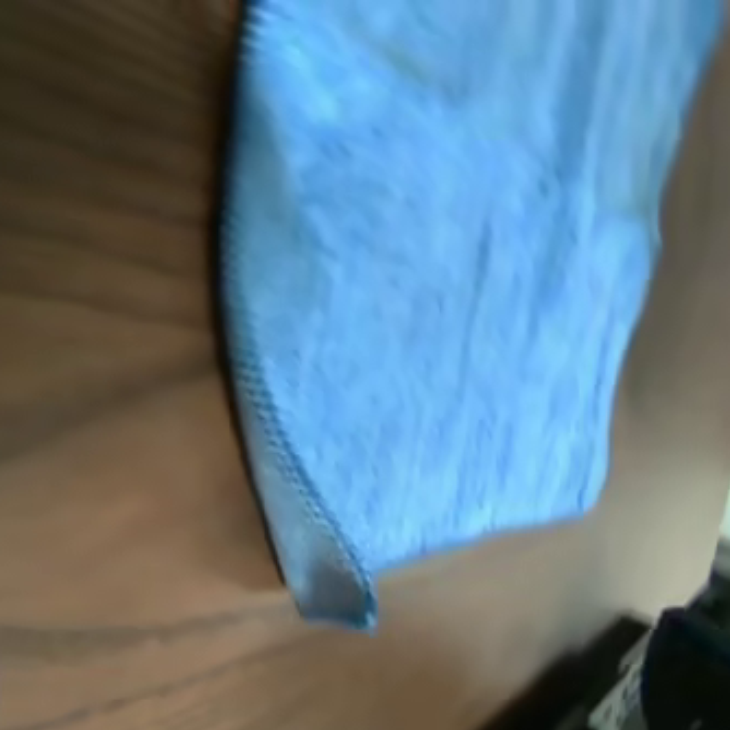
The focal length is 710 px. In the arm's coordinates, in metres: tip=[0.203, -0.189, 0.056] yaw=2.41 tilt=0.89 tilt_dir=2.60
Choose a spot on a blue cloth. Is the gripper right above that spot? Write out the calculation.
Blue cloth: pixel (457, 130)
Spot straight below the gripper: (30, 500)
Error right in the image ≈ 0.150 m
Error up in the image ≈ 0.074 m
Image right, in the arm's axes = (cos(yaw), sin(yaw)) = (cos(2.41), sin(2.41)) = (-0.744, 0.668)
Image up, in the arm's axes = (-sin(yaw), cos(yaw)) = (-0.668, -0.744)
Move = error right · image right + error up · image up = 0.150 · (-0.744, 0.668) + 0.074 · (-0.668, -0.744) = (-0.161, 0.045) m
Target = tip + move = (0.203, -0.189) + (-0.161, 0.045) = (0.042, -0.144) m
Distance to move = √((-0.161)² + 0.045²) = 0.167 m
Lined up (within 0.02 m)? 0.167 ≥ 0.02, so no
